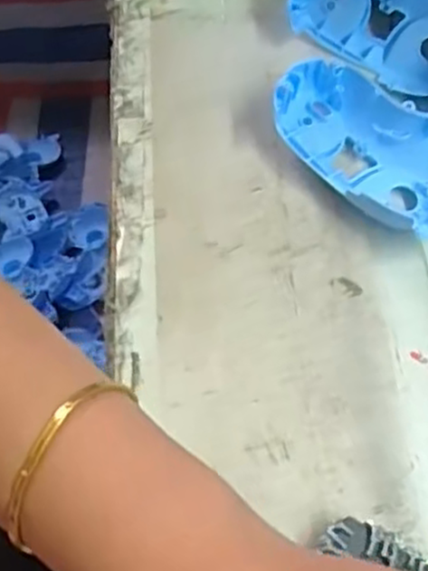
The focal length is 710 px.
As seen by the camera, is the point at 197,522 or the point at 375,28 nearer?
the point at 197,522

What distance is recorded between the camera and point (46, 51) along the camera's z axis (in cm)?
120.3

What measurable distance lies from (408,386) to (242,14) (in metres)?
0.258

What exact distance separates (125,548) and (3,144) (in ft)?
3.430

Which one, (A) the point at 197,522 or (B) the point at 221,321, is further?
(B) the point at 221,321

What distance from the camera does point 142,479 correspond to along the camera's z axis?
0.230 m

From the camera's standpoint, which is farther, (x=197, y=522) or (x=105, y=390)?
(x=105, y=390)

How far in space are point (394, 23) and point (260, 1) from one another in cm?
9.0

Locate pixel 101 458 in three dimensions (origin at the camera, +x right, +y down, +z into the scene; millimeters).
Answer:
(-35, 53, 230)

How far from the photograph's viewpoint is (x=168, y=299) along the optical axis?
0.368m

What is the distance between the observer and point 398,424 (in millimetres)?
347

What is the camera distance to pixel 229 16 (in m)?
0.452

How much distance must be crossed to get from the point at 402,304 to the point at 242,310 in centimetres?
8.3

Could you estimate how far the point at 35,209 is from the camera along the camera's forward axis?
112.9 centimetres

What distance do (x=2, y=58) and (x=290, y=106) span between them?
961mm

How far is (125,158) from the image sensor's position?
1.313ft

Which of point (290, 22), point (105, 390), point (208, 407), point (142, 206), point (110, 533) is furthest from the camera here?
point (290, 22)

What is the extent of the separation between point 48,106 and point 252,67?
0.907 meters

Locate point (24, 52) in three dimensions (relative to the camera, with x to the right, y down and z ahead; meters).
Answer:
(-0.333, -0.409, 1.203)

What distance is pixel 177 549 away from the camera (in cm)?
22.0

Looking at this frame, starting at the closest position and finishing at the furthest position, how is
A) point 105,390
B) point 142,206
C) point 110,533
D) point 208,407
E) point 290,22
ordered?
point 110,533 → point 105,390 → point 208,407 → point 142,206 → point 290,22

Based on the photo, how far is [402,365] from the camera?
36.1 centimetres

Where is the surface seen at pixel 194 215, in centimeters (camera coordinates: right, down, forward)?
(-1.0, -3.8, 38.7)
